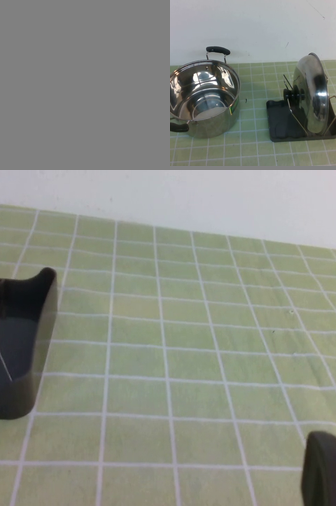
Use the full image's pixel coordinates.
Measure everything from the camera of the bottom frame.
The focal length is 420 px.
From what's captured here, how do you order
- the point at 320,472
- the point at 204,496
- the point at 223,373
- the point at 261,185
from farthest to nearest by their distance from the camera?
the point at 261,185
the point at 223,373
the point at 204,496
the point at 320,472

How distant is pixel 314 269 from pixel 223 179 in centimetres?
21.3

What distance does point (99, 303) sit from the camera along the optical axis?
552 mm

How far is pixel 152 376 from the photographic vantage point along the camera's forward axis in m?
0.465

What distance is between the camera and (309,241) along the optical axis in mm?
781

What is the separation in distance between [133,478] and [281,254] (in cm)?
51.6

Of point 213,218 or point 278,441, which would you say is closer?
point 278,441

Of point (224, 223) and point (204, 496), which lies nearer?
point (204, 496)

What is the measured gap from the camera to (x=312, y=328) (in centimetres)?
58.8

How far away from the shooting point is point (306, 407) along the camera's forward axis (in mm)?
467

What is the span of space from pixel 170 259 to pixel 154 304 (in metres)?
0.125

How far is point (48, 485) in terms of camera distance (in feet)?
1.147

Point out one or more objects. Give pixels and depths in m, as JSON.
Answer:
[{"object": "rack", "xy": [15, 345], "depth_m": 0.473}]

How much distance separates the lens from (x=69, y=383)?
0.438 metres

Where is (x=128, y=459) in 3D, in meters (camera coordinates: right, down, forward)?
(-0.035, 0.109, 0.380)

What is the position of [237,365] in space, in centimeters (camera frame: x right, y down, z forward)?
(8.3, 3.3, 50.2)

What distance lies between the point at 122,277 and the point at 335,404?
326 millimetres

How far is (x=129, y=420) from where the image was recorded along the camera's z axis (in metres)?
0.414
